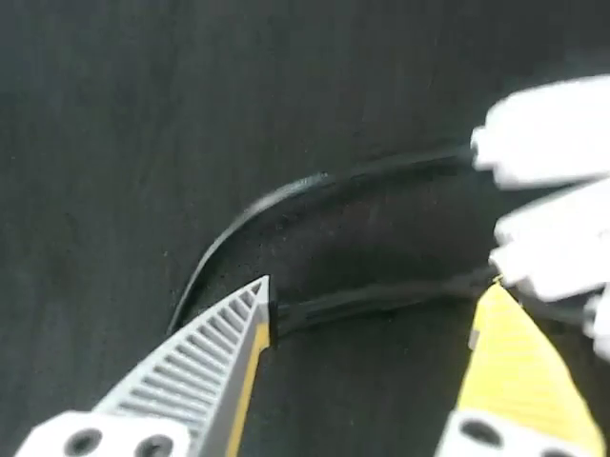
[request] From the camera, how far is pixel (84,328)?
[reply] 5.9 inches
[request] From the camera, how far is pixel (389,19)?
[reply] 6.0 inches
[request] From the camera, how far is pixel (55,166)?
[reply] 5.9 inches
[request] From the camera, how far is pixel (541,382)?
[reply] 3.4 inches
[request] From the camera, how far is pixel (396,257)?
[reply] 6.0 inches
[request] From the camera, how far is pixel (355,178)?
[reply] 6.0 inches
